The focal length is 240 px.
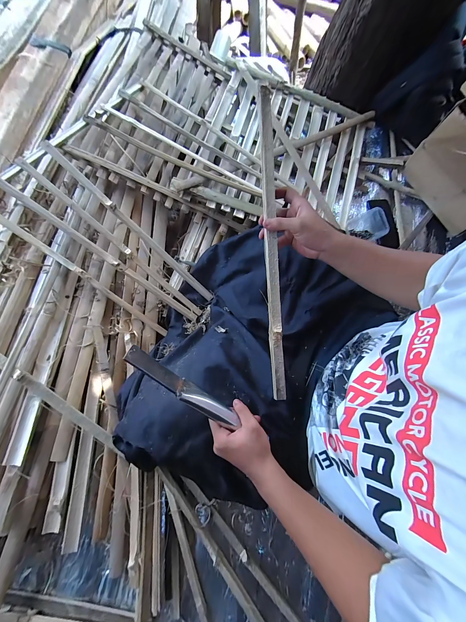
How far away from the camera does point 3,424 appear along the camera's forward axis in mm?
489

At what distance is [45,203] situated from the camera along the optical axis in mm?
583

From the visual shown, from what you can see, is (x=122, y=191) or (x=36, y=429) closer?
(x=36, y=429)

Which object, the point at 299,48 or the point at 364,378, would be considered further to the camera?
the point at 299,48

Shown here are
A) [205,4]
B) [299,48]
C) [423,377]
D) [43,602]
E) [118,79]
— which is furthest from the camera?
[299,48]

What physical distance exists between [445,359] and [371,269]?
0.723 ft

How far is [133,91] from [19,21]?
472mm

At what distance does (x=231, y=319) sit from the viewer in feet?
1.774

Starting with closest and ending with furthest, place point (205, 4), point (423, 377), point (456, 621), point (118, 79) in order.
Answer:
point (456, 621) → point (423, 377) → point (118, 79) → point (205, 4)

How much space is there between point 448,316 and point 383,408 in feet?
0.390

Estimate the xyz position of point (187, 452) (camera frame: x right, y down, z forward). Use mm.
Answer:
(-76, 236, 397)

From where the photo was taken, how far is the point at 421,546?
18.0 cm

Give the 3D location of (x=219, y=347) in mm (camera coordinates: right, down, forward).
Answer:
(-27, 76, 489)

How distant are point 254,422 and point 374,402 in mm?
170

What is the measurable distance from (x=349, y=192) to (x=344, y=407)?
67.7 centimetres

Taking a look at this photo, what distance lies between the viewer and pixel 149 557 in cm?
50.7

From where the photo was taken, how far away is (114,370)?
1.866 feet

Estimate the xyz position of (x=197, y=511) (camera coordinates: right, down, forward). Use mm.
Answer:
(-79, 450, 536)

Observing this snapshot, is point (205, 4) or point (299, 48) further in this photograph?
point (299, 48)

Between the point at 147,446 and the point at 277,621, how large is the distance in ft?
1.708

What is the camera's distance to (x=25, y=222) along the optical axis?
57.8 centimetres

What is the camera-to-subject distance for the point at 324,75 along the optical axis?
800 mm

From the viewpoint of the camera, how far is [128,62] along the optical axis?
26.74 inches
